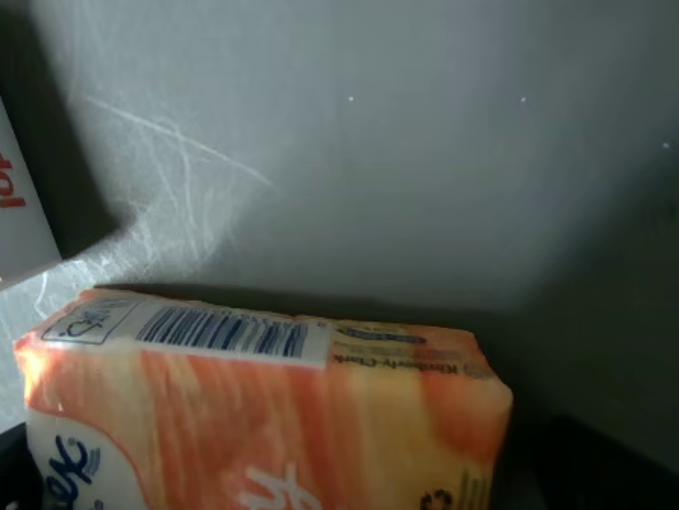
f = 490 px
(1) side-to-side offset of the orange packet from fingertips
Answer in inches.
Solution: left 0.4 inches
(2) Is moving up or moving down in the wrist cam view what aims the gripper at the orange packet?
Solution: up
